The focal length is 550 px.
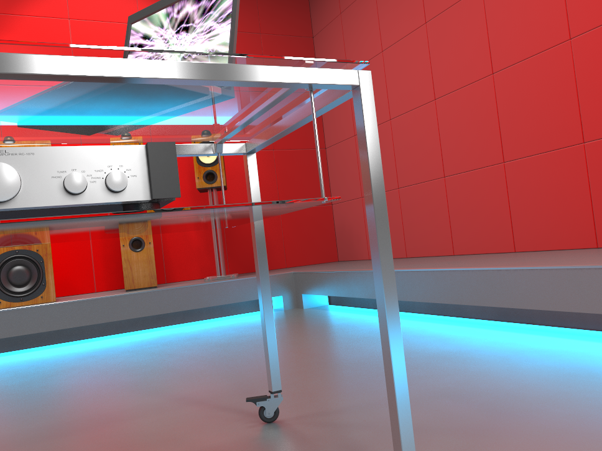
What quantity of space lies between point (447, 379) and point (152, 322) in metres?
2.44

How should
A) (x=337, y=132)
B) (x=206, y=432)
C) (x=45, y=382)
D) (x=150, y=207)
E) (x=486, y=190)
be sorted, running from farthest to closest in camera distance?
(x=337, y=132) → (x=486, y=190) → (x=45, y=382) → (x=206, y=432) → (x=150, y=207)

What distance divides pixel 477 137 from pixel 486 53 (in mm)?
467

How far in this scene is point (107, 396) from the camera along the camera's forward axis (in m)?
1.79

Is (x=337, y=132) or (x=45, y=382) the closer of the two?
(x=45, y=382)

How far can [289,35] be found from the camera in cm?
480

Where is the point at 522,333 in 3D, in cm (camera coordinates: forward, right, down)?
(203, 82, 40)

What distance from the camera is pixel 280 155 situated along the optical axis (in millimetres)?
4666

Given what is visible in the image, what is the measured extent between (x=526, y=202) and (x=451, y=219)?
23.9 inches

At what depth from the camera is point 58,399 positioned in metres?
1.83

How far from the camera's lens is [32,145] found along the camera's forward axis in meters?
3.65

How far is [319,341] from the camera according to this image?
7.71ft

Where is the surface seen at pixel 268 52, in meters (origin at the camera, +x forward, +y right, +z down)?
(4.70, -0.28, -1.47)

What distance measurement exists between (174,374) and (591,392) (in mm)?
1370

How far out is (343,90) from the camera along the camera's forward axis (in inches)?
35.5

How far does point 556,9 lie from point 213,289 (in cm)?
247

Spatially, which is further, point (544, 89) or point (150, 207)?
point (544, 89)

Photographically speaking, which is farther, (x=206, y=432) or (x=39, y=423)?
(x=39, y=423)

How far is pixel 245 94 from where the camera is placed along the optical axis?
3.16ft

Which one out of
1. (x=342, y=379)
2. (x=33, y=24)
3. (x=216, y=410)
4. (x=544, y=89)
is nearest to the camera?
(x=216, y=410)

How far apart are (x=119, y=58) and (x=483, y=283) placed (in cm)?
177

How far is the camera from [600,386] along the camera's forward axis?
1.31 m

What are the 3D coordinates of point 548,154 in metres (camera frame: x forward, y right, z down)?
(2.77, 1.25, -0.36)
